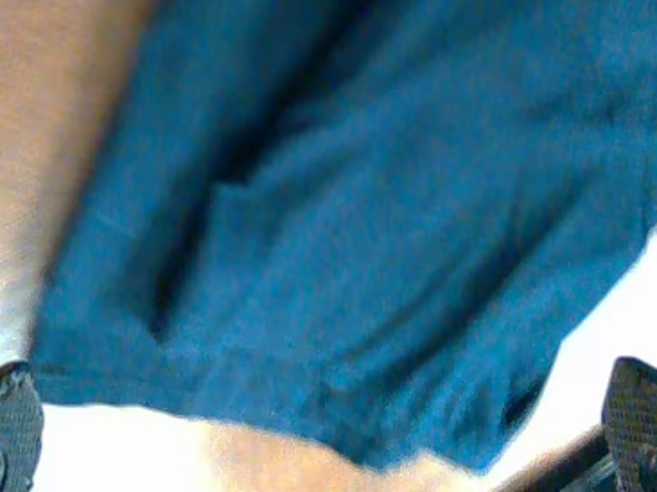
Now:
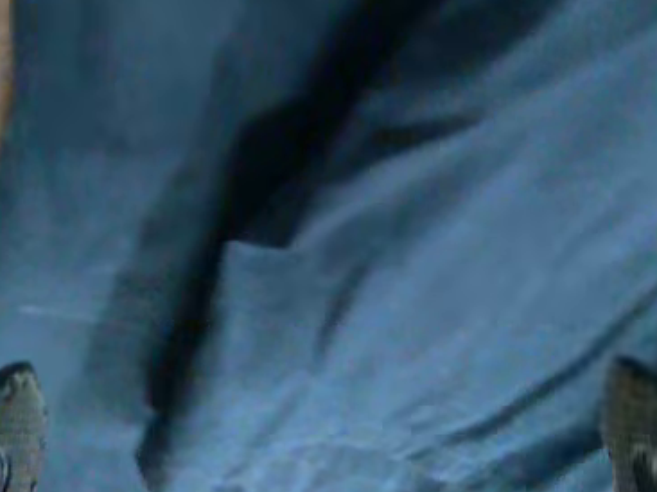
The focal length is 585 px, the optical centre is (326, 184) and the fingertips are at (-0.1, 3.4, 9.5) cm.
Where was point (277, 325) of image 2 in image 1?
[238, 241]
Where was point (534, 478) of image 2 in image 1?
[392, 384]
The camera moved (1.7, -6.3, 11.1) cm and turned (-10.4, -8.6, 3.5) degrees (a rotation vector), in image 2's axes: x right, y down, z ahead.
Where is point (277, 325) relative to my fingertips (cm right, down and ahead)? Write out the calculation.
Same point in image 1: (238, 241)
Lens distortion: small
Without the rotation = (238, 241) rotated by (10.4, 8.6, -3.5) degrees = (327, 137)
Shift in y = 137 - 325 = -188 px
Pixels from centre = 137 - 184 = -47 px
Depth = (focal length * move down - pixels from centre * move ahead) / shift = (585 * (-6.3) - (-47) * 11.1) / (-188) = (-3685.5 - (-521.7)) / (-188) = -3163.8 / (-188) = 16.8 cm
Right of the camera = (x - centre x) * depth / focal length = (277 - 326) * 16.8 / 585 = -1.4 cm
Down from the camera = (y - centre y) * depth / focal length = (325 - 184) * 16.8 / 585 = 4.0 cm
From the fingertips = (right, down, depth) - fingertips = (-1.4, 4.0, 16.8) - (-0.1, 3.4, 9.5) = (-1.3, 0.6, 7.3) cm
Between the fingers? no
